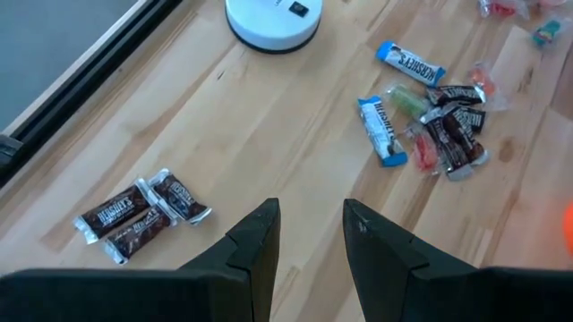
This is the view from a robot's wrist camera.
Q1. Which is nearer in depth, the point at (x=99, y=216) or the point at (x=454, y=59)?
A1. point at (x=99, y=216)

Q2. Camera distance of the point at (x=244, y=172), in cm? Digits only.
A2. 34.2

Q3. How long would a straight line from the point at (x=93, y=99) to the point at (x=99, y=216) be, in cm? Digits only.
A3. 14.5

Q4. Need depth of the point at (x=93, y=99) from the camera. Answer in cm. Digits only.
A4. 34.5

Q5. Find the distance between the point at (x=157, y=130) and the camera. Answer in cm. Digits only.
A5. 34.4

Q6. Find the depth of the point at (x=380, y=65). Answer in cm. Digits only.
A6. 39.6

Q7. How far is the point at (x=157, y=130) to the point at (x=380, y=65), in cm? Digits only.
A7. 30.2

